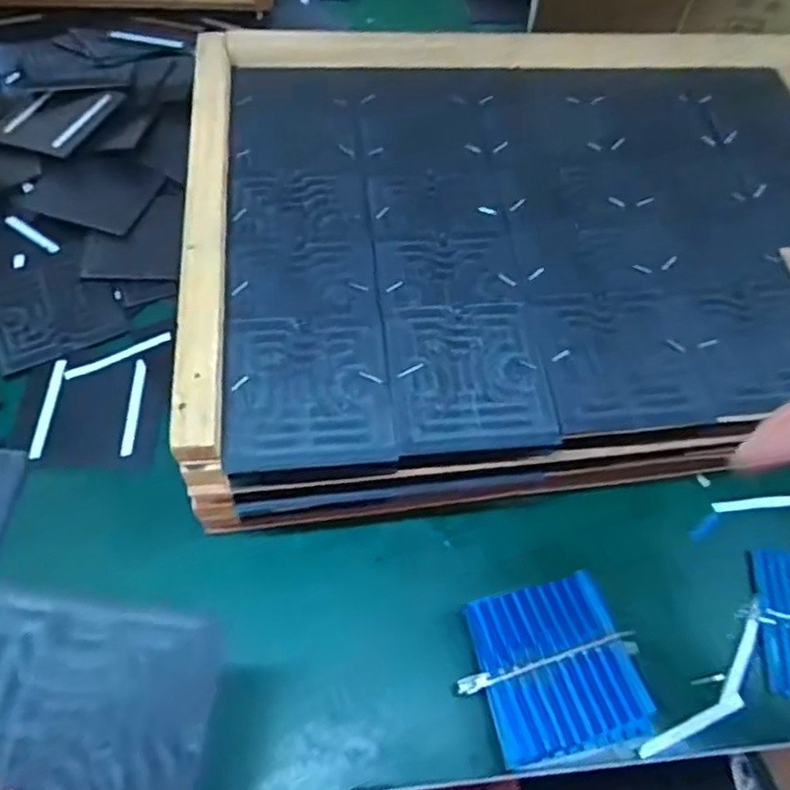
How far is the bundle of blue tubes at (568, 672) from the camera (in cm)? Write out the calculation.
Edges: (459, 694), (632, 647)
Real size ≈ 8.8 cm
Size in the image = √((632 - 459)² + (694 - 647)²) = 179 px
Focal length ≈ 670 px
Depth = focal length × real size / size in the image = 670 × 8.8 / 179 = 32.9 cm
